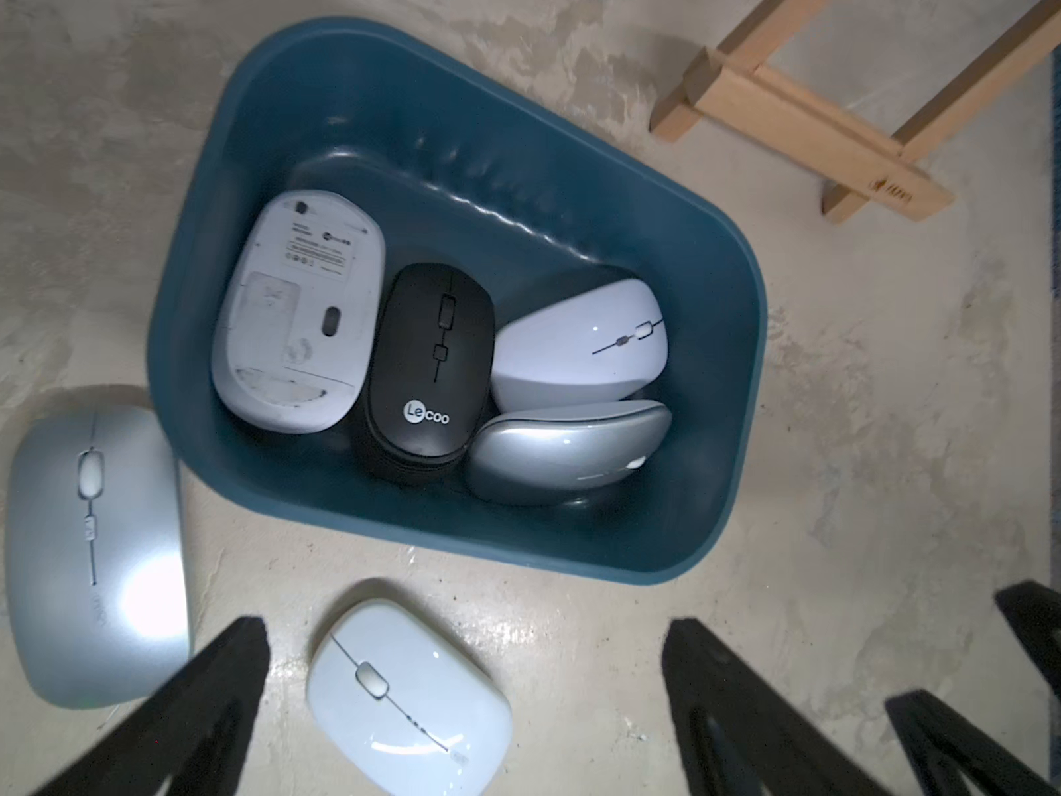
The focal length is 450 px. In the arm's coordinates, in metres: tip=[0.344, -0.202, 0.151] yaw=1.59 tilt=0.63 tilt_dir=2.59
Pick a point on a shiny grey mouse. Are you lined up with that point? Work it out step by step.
Shiny grey mouse: at (566, 446)
Going straight down, the gripper lands at: (400, 546)
Error right in the image: about 0.084 m
Error up in the image: about 0.029 m
Image right, in the arm's axes = (cos(yaw), sin(yaw)) = (cos(1.59), sin(1.59)) = (-0.019, 1.000)
Image up, in the arm's axes = (-sin(yaw), cos(yaw)) = (-1.000, -0.019)
Move = error right * image right + error up * image up = 0.084 * (-0.019, 1.000) + 0.029 * (-1.000, -0.019) = (-0.031, 0.083) m
Goal = tip + move = (0.344, -0.202) + (-0.031, 0.083) = (0.313, -0.119) m
Length of the move = sqrt((-0.031)^2 + 0.083^2) = 0.089 m
Lined up (within 0.02 m)? 0.089 >= 0.02, so no
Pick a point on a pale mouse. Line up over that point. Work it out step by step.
Pale mouse: at (580, 345)
Going straight down, the gripper lands at: (400, 546)
Error right in the image: about 0.096 m
Error up in the image: about 0.076 m
Image right, in the arm's axes = (cos(yaw), sin(yaw)) = (cos(1.59), sin(1.59)) = (-0.019, 1.000)
Image up, in the arm's axes = (-sin(yaw), cos(yaw)) = (-1.000, -0.019)
Move = error right * image right + error up * image up = 0.096 * (-0.019, 1.000) + 0.076 * (-1.000, -0.019) = (-0.078, 0.095) m
Goal = tip + move = (0.344, -0.202) + (-0.078, 0.095) = (0.266, -0.107) m
Length of the move = sqrt((-0.078)^2 + 0.095^2) = 0.123 m
Lined up before the move (within 0.02 m)? 0.123 >= 0.02, so no
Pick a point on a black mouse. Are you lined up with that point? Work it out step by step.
Black mouse: at (432, 357)
Going straight down, the gripper lands at: (400, 546)
Error right in the image: about 0.019 m
Error up in the image: about 0.068 m
Image right, in the arm's axes = (cos(yaw), sin(yaw)) = (cos(1.59), sin(1.59)) = (-0.019, 1.000)
Image up, in the arm's axes = (-sin(yaw), cos(yaw)) = (-1.000, -0.019)
Move = error right * image right + error up * image up = 0.019 * (-0.019, 1.000) + 0.068 * (-1.000, -0.019) = (-0.068, 0.018) m
Goal = tip + move = (0.344, -0.202) + (-0.068, 0.018) = (0.276, -0.184) m
Length of the move = sqrt((-0.068)^2 + 0.018^2) = 0.070 m
Lined up (within 0.02 m)? 0.070 >= 0.02, so no
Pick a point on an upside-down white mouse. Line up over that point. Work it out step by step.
Upside-down white mouse: at (297, 309)
Going straight down, the gripper lands at: (400, 546)
Error right in the image: about -0.036 m
Error up in the image: about 0.083 m
Image right, in the arm's axes = (cos(yaw), sin(yaw)) = (cos(1.59), sin(1.59)) = (-0.019, 1.000)
Image up, in the arm's axes = (-sin(yaw), cos(yaw)) = (-1.000, -0.019)
Move = error right * image right + error up * image up = -0.036 * (-0.019, 1.000) + 0.083 * (-1.000, -0.019) = (-0.082, -0.038) m
Goal = tip + move = (0.344, -0.202) + (-0.082, -0.038) = (0.262, -0.240) m
Length of the move = sqrt((-0.082)^2 + (-0.038)^2) = 0.090 m
Lined up before the move (within 0.02 m)? 0.090 >= 0.02, so no
